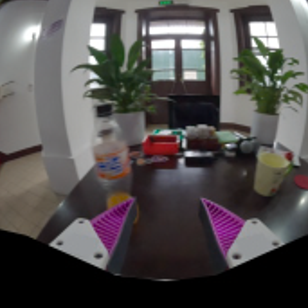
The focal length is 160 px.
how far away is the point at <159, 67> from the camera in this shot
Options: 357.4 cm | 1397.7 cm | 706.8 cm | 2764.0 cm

357.4 cm

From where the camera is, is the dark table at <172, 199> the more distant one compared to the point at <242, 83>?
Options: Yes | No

No

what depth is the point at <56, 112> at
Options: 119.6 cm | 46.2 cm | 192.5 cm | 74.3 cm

119.6 cm

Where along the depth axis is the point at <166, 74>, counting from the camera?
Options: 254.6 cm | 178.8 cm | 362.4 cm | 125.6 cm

362.4 cm

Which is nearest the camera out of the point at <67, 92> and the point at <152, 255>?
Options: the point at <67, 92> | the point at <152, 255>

the point at <152, 255>

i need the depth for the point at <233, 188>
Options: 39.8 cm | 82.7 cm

39.8 cm

